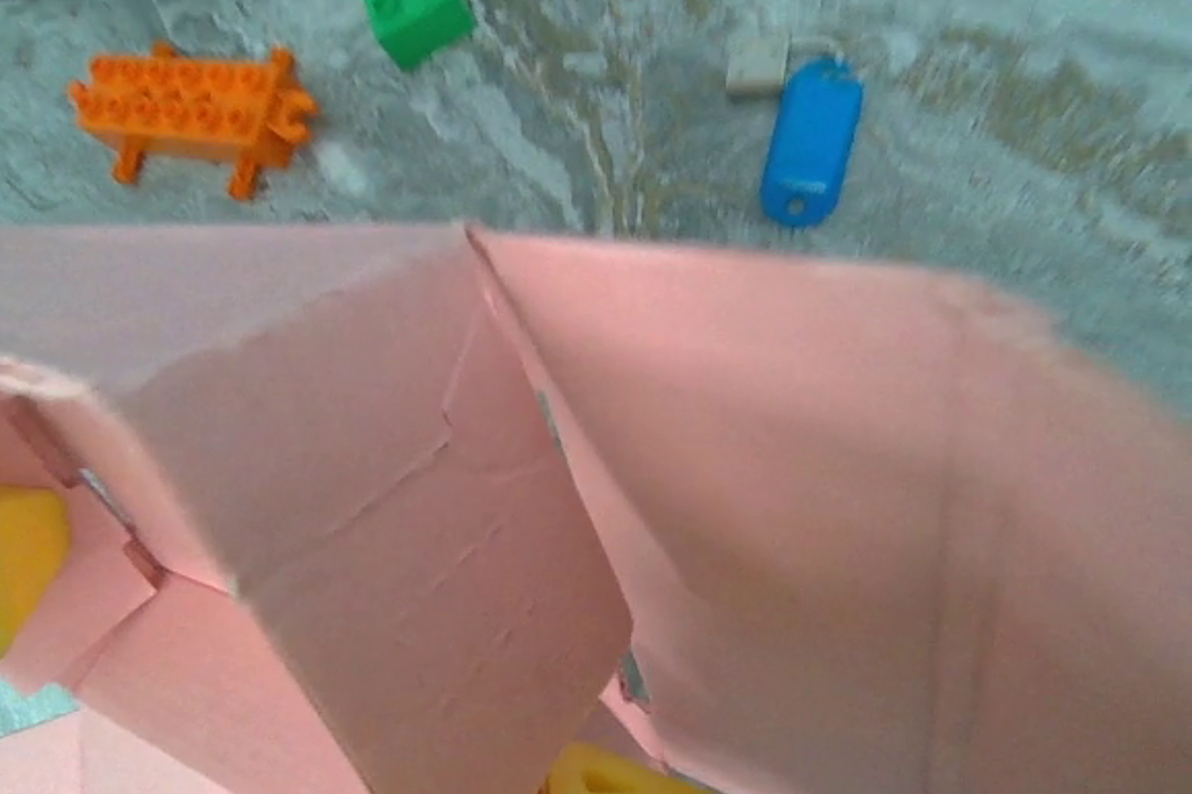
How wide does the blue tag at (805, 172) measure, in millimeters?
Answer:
about 22 mm
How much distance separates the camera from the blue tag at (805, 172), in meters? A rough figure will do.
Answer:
about 0.23 m
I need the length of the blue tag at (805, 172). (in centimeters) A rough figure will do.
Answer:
about 5 cm
